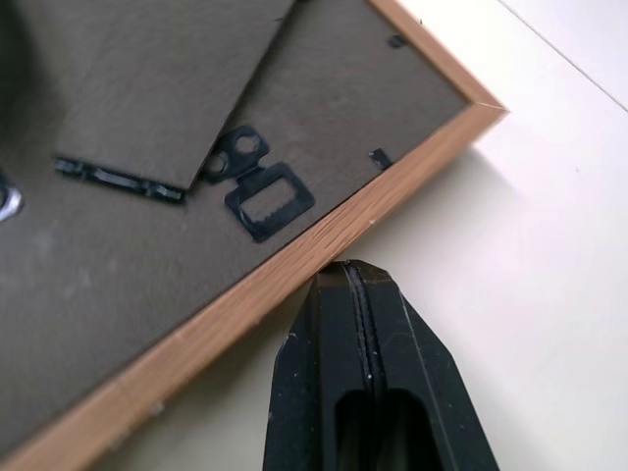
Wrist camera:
- Which is farther out, the surface at (106, 115) or the surface at (320, 22)?
- the surface at (320, 22)
- Which one's nearer, the surface at (185, 235) or the surface at (459, 102)?
- the surface at (185, 235)
- In this picture, how far from the camera is the surface at (387, 59)? (Unit: inches)
- 5 inches
- how far away is the surface at (320, 22) from the surface at (382, 194)
(Unit: inches)
- 3 inches
- Measure the straight-line distance from the surface at (84, 55) to the surface at (185, 235). (Unit: inches)
- 2 inches
- what is distance between the surface at (106, 115) and the surface at (387, 59)
(Unit: inches)
- 4 inches
- What distance separates the surface at (84, 55) from the camera? (Unit: inches)
- 4 inches
- Say the depth of the surface at (382, 194). (Unit: inches)
- 4 inches
